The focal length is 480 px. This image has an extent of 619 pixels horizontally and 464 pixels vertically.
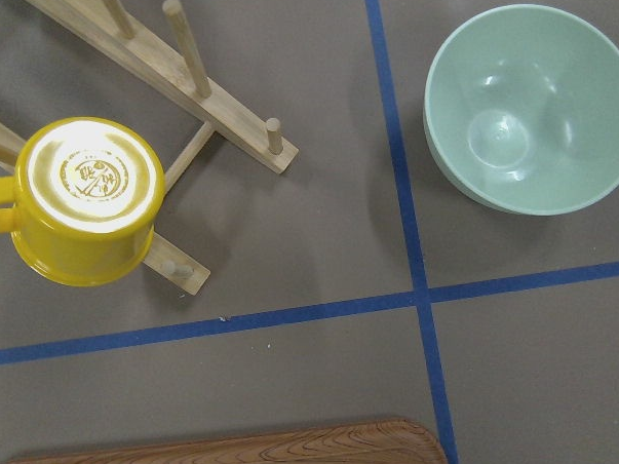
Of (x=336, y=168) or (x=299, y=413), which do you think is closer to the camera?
(x=299, y=413)

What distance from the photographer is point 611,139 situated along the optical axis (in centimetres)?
29.3

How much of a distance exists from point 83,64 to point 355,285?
25.0cm

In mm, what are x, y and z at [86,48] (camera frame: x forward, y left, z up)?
(343, 160, 132)

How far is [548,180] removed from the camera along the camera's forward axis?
12.24 inches

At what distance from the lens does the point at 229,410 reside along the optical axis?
0.313 meters

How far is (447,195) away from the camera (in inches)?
13.16

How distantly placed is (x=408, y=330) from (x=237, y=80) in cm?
21.2

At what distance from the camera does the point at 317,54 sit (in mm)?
347

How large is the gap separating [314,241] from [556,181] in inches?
6.40

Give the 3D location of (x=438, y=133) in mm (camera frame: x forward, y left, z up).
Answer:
(302, -82, 62)

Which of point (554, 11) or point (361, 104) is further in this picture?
point (361, 104)

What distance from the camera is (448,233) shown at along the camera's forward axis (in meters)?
0.331

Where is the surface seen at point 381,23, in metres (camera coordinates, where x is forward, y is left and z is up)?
(0.351, -0.053, 0.154)

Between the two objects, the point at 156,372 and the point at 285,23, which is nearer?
the point at 156,372

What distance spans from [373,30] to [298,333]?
8.86 inches

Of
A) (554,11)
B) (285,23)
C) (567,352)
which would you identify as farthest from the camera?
(285,23)

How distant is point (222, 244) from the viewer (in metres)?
0.328

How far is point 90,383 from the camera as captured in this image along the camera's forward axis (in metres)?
0.313

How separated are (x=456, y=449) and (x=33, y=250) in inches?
11.10

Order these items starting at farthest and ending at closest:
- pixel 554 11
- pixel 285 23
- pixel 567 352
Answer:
pixel 285 23, pixel 567 352, pixel 554 11

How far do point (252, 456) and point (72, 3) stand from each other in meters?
0.297

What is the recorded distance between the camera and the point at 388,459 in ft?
0.976
